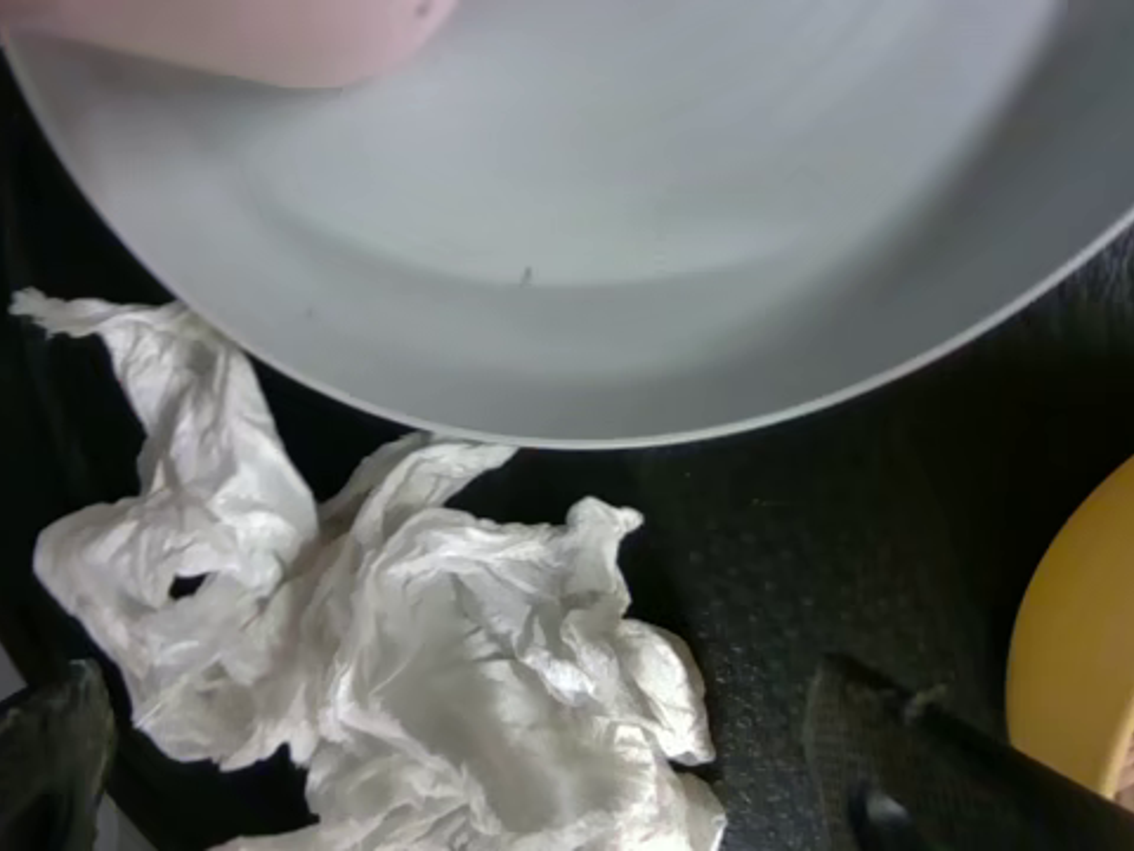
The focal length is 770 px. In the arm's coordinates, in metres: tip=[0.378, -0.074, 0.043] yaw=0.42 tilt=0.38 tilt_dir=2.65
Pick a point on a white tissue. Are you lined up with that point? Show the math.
White tissue: pixel (402, 637)
Where the gripper would land: (499, 617)
Error right in the image ≈ -0.014 m
Error up in the image ≈ -0.002 m
Image right, in the arm's axes = (cos(yaw), sin(yaw)) = (cos(0.42), sin(0.42)) = (0.913, 0.408)
Image up, in the arm's axes = (-sin(yaw), cos(yaw)) = (-0.408, 0.913)
Move = error right · image right + error up · image up = -0.014 · (0.913, 0.408) + (-0.002) · (-0.408, 0.913) = (-0.012, -0.008) m
New position = tip + move = (0.378, -0.074) + (-0.012, -0.008) = (0.366, -0.082) m
Length of the move = √((-0.012)² + (-0.008)²) = 0.014 m
Lined up (within 0.02 m)? 0.014 < 0.02, so yes
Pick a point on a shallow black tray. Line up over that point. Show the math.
Shallow black tray: pixel (849, 533)
Where the gripper would land: (499, 617)
Error right in the image ≈ 0.055 m
Error up in the image ≈ 0.011 m
Image right, in the arm's axes = (cos(yaw), sin(yaw)) = (cos(0.42), sin(0.42)) = (0.913, 0.408)
Image up, in the arm's axes = (-sin(yaw), cos(yaw)) = (-0.408, 0.913)
Move = error right · image right + error up · image up = 0.055 · (0.913, 0.408) + 0.011 · (-0.408, 0.913) = (0.046, 0.032) m
New position = tip + move = (0.378, -0.074) + (0.046, 0.032) = (0.424, -0.042) m
Length of the move = √(0.046² + 0.032²) = 0.056 m
Lined up already (within 0.02 m)? 0.056 ≥ 0.02, so no
